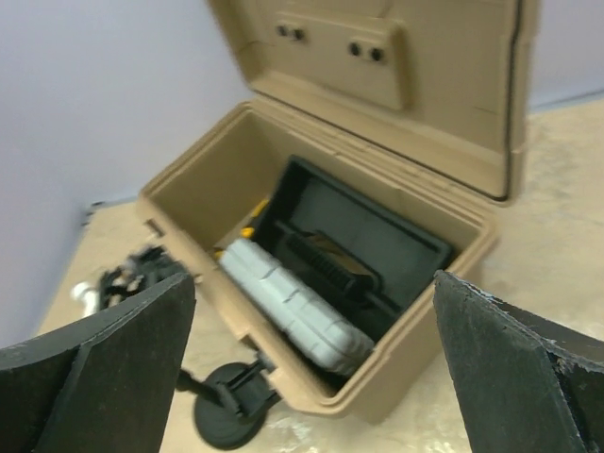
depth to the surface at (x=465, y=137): 392 mm
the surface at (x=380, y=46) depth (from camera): 364 mm
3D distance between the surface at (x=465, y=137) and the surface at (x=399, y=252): 165 mm
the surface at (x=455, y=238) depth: 419 mm
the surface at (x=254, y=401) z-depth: 392 mm
